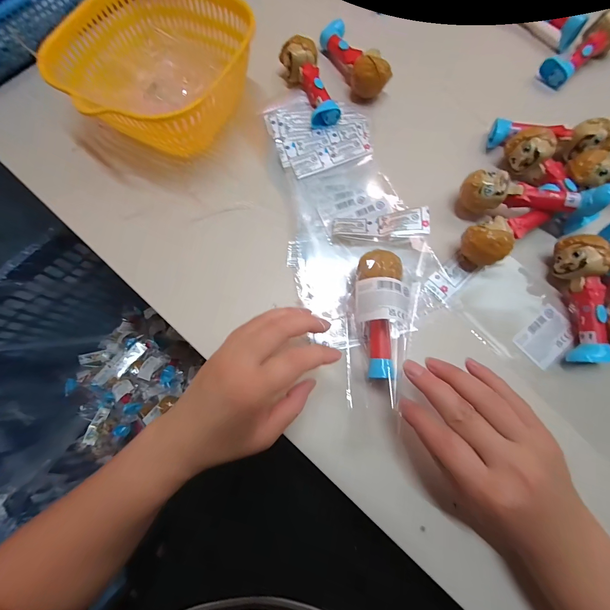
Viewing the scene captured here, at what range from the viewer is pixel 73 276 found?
82.4cm

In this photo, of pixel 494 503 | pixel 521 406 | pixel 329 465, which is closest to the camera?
pixel 494 503

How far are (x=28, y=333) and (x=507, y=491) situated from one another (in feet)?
3.772

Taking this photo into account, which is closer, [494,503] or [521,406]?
[494,503]

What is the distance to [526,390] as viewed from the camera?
282mm

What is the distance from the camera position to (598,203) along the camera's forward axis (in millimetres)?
271

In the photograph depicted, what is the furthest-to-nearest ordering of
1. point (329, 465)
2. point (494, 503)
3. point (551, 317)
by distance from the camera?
point (551, 317)
point (329, 465)
point (494, 503)

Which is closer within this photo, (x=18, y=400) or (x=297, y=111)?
(x=297, y=111)

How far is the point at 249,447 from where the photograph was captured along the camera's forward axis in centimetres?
20.9

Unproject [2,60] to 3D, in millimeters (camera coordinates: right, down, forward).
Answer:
(-410, -330, 392)

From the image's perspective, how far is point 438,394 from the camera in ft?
0.687

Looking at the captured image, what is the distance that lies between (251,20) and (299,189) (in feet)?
0.590

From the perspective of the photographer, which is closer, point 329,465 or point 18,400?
point 329,465

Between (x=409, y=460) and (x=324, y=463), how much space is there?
3.01 inches

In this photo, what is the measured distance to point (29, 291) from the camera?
0.742 meters

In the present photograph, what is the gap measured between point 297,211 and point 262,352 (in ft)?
0.616

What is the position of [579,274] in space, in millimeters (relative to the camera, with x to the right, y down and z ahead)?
(263, -29, 278)

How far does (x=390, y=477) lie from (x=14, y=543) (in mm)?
311

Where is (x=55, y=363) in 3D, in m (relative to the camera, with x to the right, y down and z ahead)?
(-0.723, 0.169, 0.840)

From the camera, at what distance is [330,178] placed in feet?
1.120

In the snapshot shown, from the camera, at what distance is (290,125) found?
0.358 m

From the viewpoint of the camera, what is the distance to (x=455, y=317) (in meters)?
0.299

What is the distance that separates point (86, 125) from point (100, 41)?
0.096 meters
